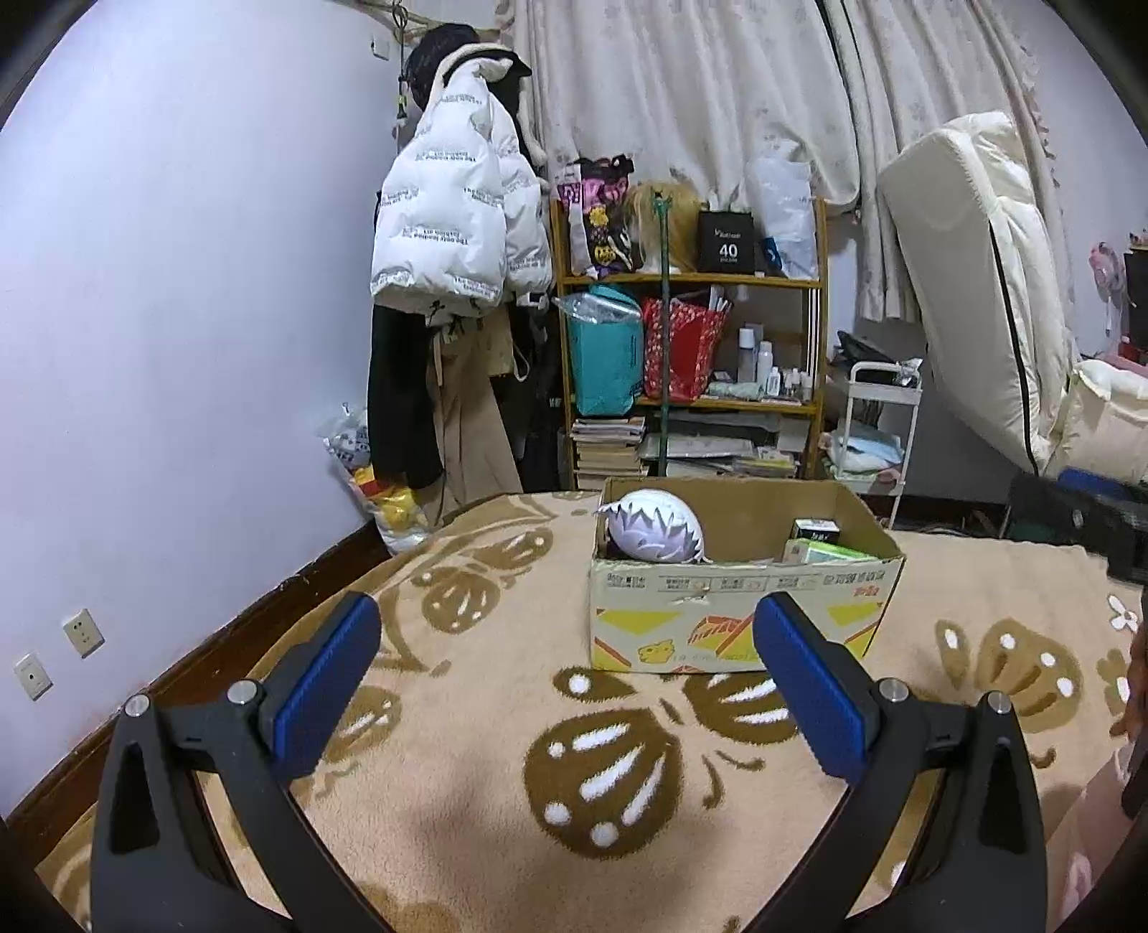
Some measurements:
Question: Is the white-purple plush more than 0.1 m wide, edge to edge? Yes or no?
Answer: No

